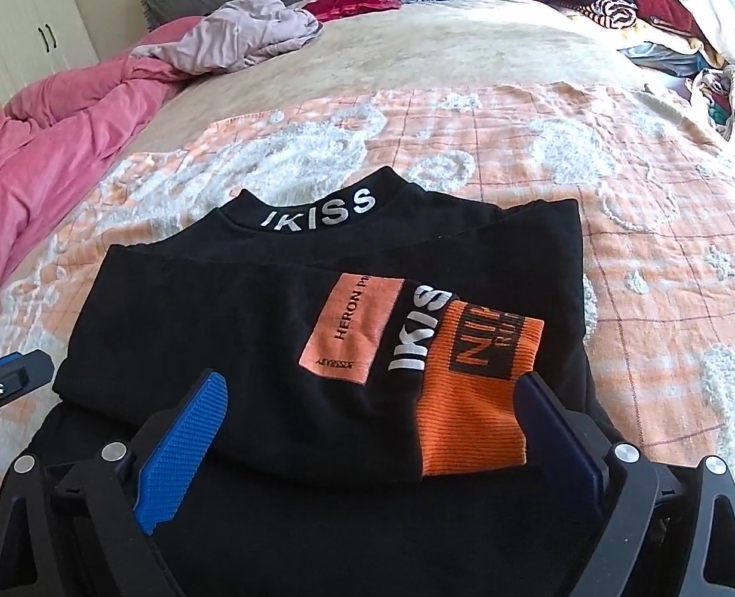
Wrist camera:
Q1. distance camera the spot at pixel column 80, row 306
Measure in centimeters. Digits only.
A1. 28.6

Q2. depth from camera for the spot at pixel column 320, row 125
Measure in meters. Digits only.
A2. 0.413

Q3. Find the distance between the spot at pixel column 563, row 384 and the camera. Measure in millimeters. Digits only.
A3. 151

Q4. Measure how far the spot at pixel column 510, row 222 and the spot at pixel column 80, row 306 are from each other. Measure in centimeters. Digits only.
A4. 39.1

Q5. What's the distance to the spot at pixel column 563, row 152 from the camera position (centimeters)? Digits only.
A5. 29.2

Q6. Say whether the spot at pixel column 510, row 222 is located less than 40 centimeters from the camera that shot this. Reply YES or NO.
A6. YES

